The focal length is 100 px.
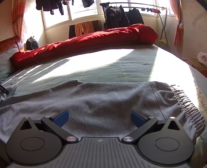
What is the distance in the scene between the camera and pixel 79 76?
1.203 feet

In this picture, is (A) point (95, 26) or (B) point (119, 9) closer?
(B) point (119, 9)

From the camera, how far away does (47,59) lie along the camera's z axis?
81.6 centimetres

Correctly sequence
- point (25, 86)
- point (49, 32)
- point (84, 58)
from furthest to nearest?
point (49, 32), point (84, 58), point (25, 86)

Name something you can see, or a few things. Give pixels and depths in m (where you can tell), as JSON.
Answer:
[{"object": "green checked bed sheet", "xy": [116, 72], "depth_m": 0.347}, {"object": "black bag", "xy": [32, 44], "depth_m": 1.425}, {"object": "red duvet", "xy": [90, 42], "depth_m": 0.750}, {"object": "gathered elastic waistband", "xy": [187, 109]}]

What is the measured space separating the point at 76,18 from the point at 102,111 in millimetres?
2624

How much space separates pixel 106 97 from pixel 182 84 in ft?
0.884

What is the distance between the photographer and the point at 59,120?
0.102 meters

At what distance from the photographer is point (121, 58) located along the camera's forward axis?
47.4cm

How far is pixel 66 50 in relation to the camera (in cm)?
78.3

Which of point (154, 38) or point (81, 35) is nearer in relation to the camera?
point (154, 38)

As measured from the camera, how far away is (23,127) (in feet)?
0.199

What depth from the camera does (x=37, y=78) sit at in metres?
0.465

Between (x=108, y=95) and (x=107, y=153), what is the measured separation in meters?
0.183

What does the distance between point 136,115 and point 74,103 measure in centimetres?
14.9

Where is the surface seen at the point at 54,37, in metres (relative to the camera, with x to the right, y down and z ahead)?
(-1.264, -1.423, 2.149)

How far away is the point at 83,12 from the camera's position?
1.869 metres

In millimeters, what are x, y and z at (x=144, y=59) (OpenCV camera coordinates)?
(230, -153, 447)
